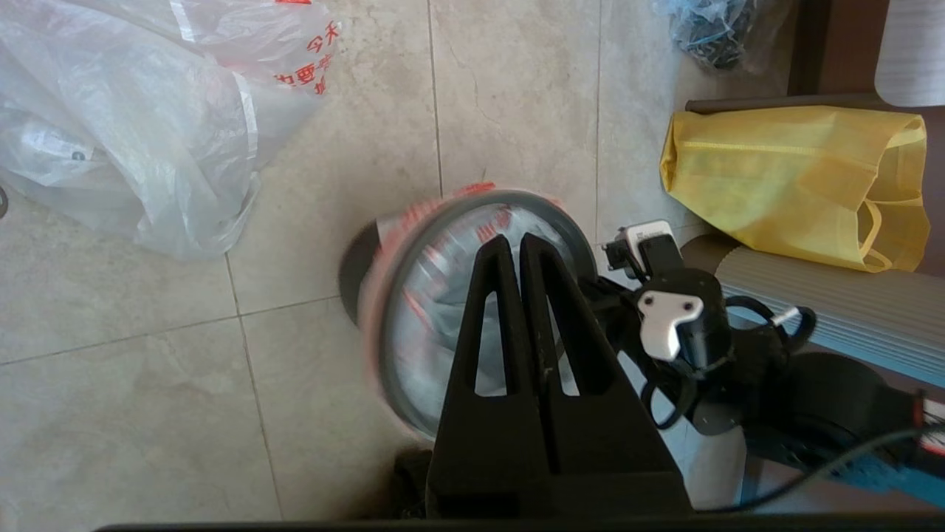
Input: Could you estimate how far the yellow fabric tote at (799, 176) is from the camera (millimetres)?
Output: 718mm.
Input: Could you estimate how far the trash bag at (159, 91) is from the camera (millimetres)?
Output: 444mm.
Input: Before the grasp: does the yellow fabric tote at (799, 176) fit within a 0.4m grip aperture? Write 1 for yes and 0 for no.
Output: 1
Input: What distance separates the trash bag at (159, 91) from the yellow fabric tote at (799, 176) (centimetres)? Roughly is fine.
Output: 84cm.
